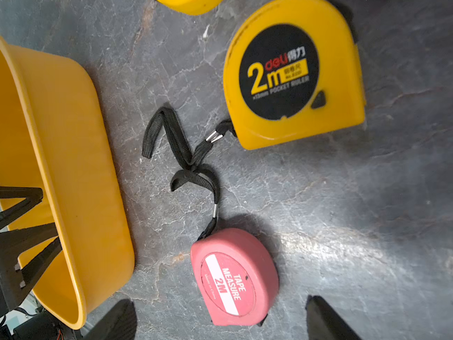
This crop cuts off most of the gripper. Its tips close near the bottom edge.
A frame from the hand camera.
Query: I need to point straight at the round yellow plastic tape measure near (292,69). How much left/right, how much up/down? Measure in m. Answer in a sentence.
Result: Translate 0.029 meters to the right and 0.083 meters up.
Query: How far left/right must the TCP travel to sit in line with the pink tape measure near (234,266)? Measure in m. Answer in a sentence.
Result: My estimate is 0.009 meters to the right.
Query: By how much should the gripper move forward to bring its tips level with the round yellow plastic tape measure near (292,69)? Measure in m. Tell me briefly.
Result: 0.044 meters along the approach axis.
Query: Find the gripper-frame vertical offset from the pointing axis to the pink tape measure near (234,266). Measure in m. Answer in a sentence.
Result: The TCP, moving up or down in gripper coordinates to center on the pink tape measure near (234,266), needs to go 0.023 meters down.
